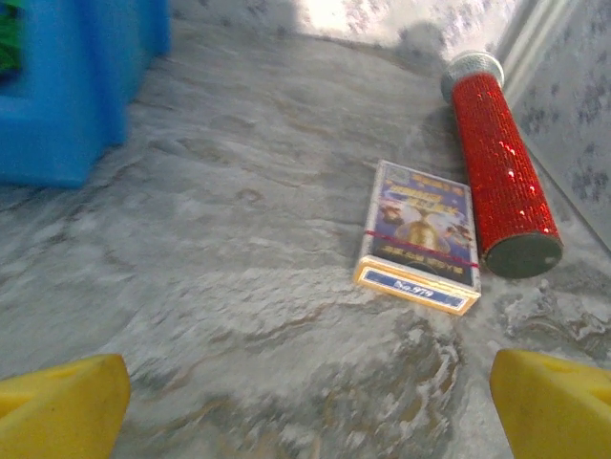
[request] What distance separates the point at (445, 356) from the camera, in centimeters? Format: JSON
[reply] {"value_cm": 17.2}
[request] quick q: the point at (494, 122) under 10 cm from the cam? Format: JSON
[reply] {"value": false}
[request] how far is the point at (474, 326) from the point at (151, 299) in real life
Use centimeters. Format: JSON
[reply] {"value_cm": 15.6}
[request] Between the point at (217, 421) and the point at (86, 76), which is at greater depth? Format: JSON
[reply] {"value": "point at (86, 76)"}
